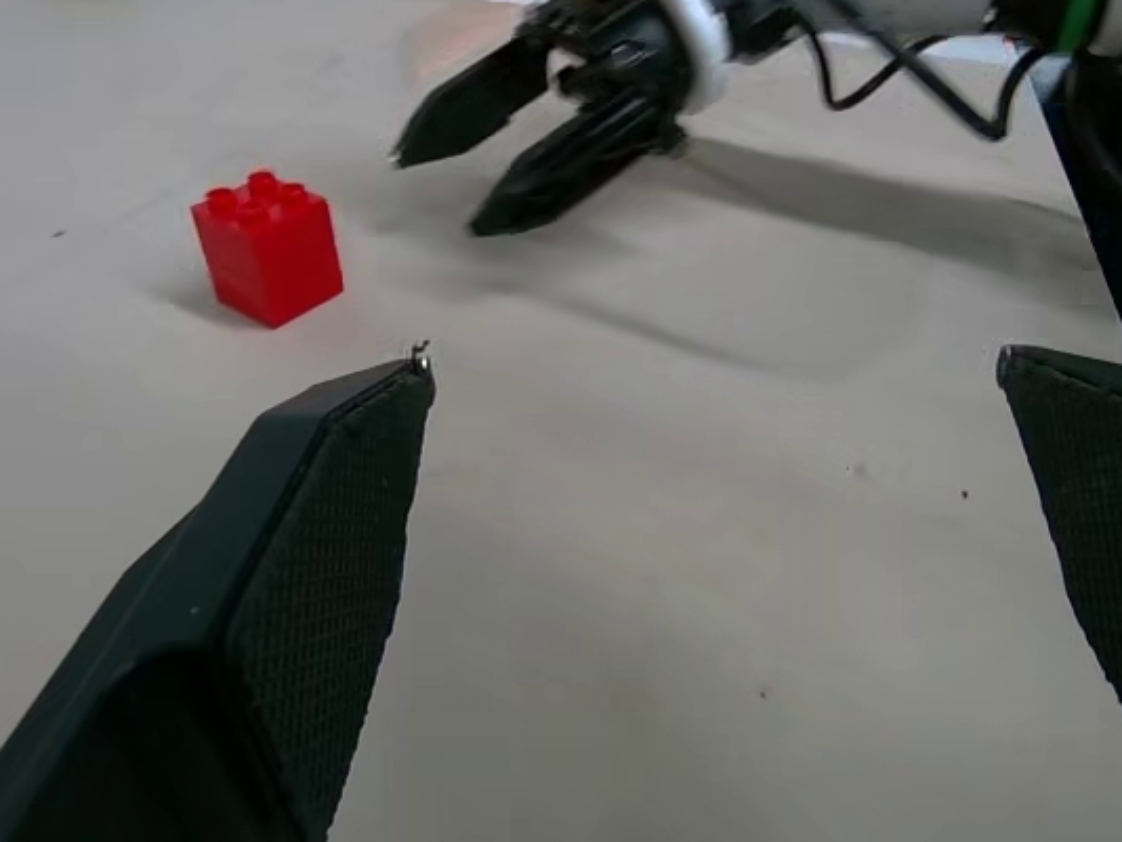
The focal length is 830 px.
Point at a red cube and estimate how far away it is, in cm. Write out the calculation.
Pixel: (269, 244)
Endpoints: (250, 177), (293, 318)
Size in pixels = sqrt((293 - 250)^2 + (318 - 177)^2) = 147 px
True size: about 4.9 cm
Depth = focal length * true size / size in pixels = 830 * 4.9 / 147 = 27.7 cm
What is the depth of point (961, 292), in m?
0.32
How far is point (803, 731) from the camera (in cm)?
17.2
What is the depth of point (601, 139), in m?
0.29
